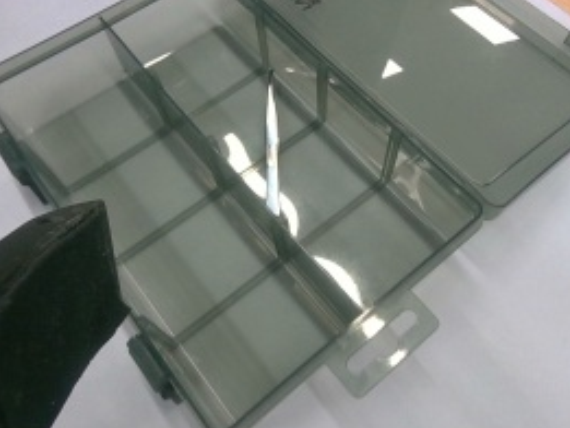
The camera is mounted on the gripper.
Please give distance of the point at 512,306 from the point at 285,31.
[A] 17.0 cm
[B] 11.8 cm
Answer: [A] 17.0 cm
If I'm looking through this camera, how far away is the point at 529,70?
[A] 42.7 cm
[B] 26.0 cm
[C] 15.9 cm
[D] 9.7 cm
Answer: [B] 26.0 cm
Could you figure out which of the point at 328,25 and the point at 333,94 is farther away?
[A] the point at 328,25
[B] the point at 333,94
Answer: [A] the point at 328,25
